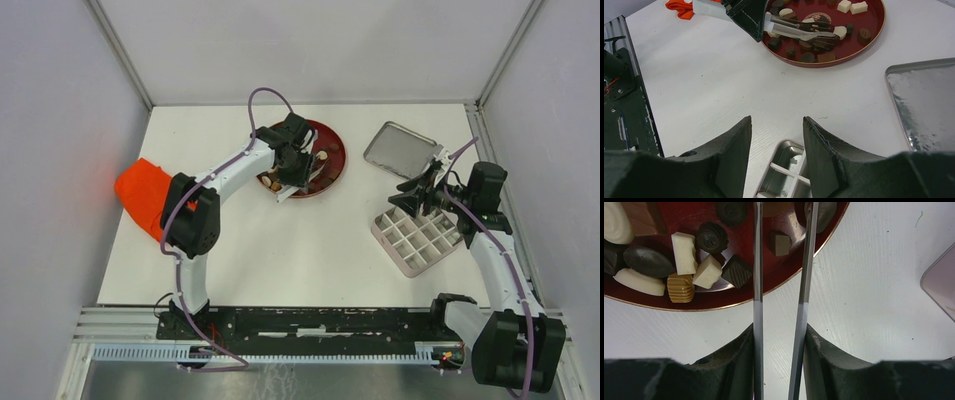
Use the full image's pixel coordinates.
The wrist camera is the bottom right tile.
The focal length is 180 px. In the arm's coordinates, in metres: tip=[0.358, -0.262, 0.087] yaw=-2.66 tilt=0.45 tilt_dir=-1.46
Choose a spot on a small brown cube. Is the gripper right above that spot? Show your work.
Small brown cube: pixel (782, 243)
Spot straight below the gripper: (780, 324)
Offset right in the image ~ 0.011 m
Offset up in the image ~ 0.058 m
Image right, in the arm's axes = (cos(yaw), sin(yaw)) = (cos(-2.66), sin(-2.66)) = (-0.886, -0.463)
Image up, in the arm's axes = (-sin(yaw), cos(yaw)) = (0.463, -0.886)
Move = offset right * image right + offset up * image up = 0.011 * (-0.886, -0.463) + 0.058 * (0.463, -0.886) = (0.017, -0.056) m
Goal = tip + move = (0.358, -0.262) + (0.017, -0.056) = (0.375, -0.318) m
Length of the move = sqrt(0.017**2 + (-0.056)**2) = 0.059 m
Lined up (within 0.02 m)? 0.059 >= 0.02, so no
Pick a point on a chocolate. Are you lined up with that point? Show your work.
Chocolate: pixel (685, 252)
Spot straight below the gripper: (780, 324)
Offset right in the image ~ -0.076 m
Offset up in the image ~ 0.052 m
Image right, in the arm's axes = (cos(yaw), sin(yaw)) = (cos(-2.66), sin(-2.66)) = (-0.886, -0.463)
Image up, in the arm's axes = (-sin(yaw), cos(yaw)) = (0.463, -0.886)
Move = offset right * image right + offset up * image up = -0.076 * (-0.886, -0.463) + 0.052 * (0.463, -0.886) = (0.091, -0.011) m
Goal = tip + move = (0.358, -0.262) + (0.091, -0.011) = (0.449, -0.273) m
Length of the move = sqrt(0.091**2 + (-0.011)**2) = 0.092 m
Lined up (within 0.02 m)? 0.092 >= 0.02, so no
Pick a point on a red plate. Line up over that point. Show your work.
Red plate: pixel (707, 305)
Spot straight below the gripper: (780, 324)
Offset right in the image ~ -0.068 m
Offset up in the image ~ -0.003 m
Image right, in the arm's axes = (cos(yaw), sin(yaw)) = (cos(-2.66), sin(-2.66)) = (-0.886, -0.463)
Image up, in the arm's axes = (-sin(yaw), cos(yaw)) = (0.463, -0.886)
Move = offset right * image right + offset up * image up = -0.068 * (-0.886, -0.463) + (-0.003) * (0.463, -0.886) = (0.059, 0.034) m
Goal = tip + move = (0.358, -0.262) + (0.059, 0.034) = (0.417, -0.228) m
Length of the move = sqrt(0.059**2 + 0.034**2) = 0.068 m
Lined up to begin with (within 0.02 m)? 0.068 >= 0.02, so no
